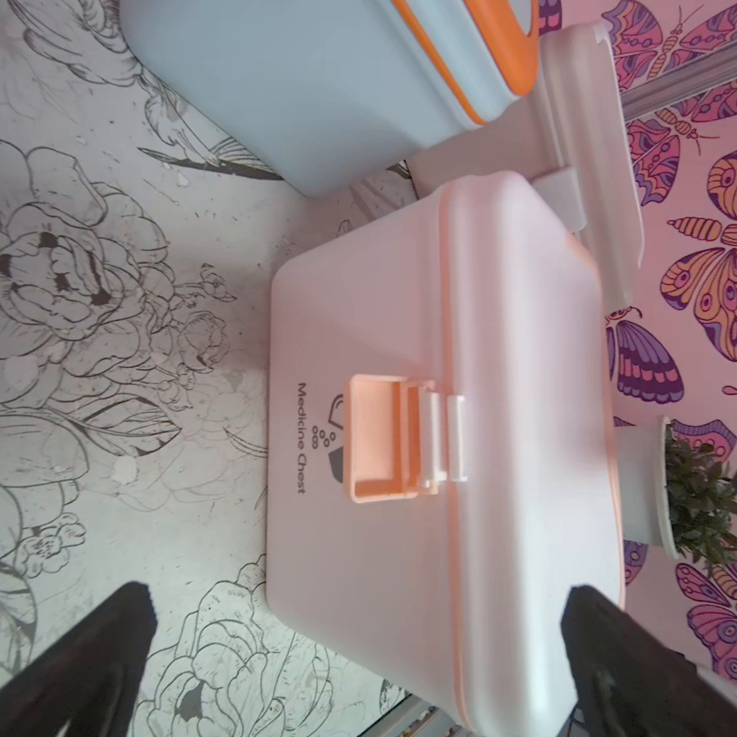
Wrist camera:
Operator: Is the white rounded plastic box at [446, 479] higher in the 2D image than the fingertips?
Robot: yes
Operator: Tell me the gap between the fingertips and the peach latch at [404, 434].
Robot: 3.2 inches
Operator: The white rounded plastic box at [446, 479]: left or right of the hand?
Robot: right
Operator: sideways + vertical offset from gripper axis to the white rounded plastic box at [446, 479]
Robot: right by 1.3 inches / down by 0.9 inches
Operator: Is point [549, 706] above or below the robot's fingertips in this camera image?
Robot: below
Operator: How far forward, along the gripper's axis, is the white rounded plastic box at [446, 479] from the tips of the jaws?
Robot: 2.7 inches
